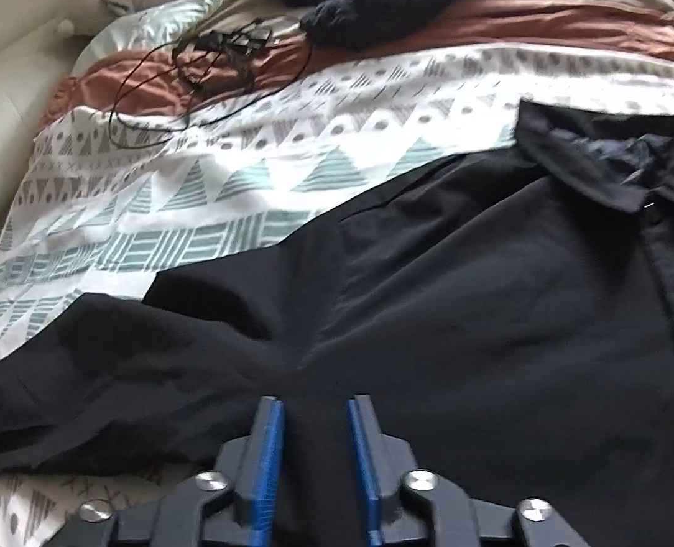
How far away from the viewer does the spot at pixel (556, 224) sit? 19.8 centimetres
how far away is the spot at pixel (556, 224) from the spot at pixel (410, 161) 14.2 centimetres
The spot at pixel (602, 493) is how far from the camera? 10.5 centimetres
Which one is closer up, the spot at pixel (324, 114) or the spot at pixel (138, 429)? The spot at pixel (138, 429)
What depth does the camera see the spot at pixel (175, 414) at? 16.2 centimetres
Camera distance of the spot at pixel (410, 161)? 30.6 centimetres
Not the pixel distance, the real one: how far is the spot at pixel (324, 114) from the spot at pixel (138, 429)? 36.3 centimetres
